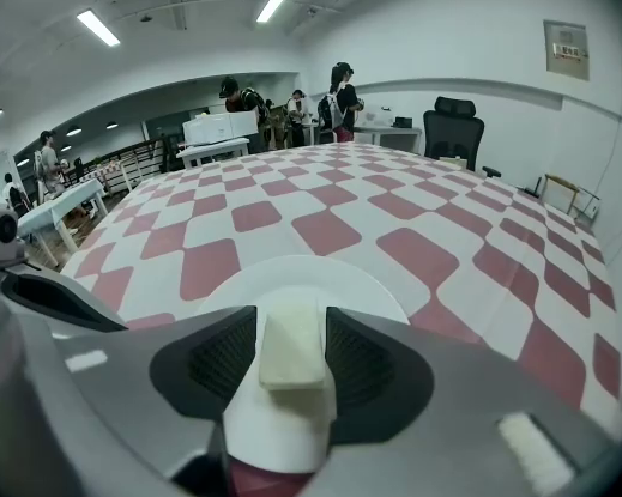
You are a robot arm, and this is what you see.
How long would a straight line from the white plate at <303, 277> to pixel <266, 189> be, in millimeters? 247 mm
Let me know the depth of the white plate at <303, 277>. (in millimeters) 161 mm
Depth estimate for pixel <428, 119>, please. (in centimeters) 116.8 cm
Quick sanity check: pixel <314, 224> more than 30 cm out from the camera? no
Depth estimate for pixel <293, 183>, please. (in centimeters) 36.6 cm
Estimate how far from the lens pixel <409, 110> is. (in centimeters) 210.0 cm
